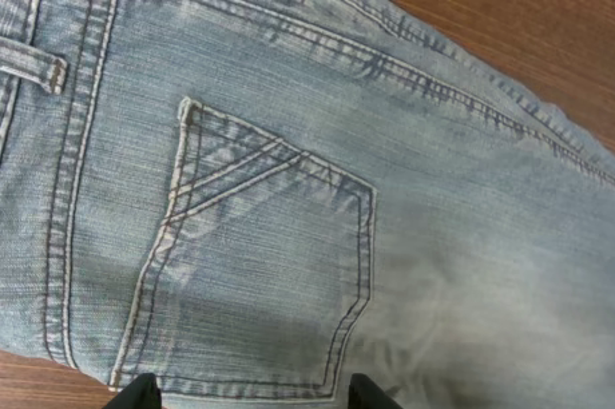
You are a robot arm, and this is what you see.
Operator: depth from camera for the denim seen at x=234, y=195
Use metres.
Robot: Looks like 0.213 metres.
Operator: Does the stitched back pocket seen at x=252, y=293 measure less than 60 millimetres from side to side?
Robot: No
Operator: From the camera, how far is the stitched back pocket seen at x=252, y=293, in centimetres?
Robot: It's about 22.4 centimetres away.
